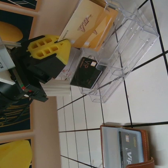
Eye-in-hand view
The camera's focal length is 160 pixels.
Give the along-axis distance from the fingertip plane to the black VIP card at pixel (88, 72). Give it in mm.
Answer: approx. 238 millimeters
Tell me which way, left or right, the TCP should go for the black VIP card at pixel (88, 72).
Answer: left
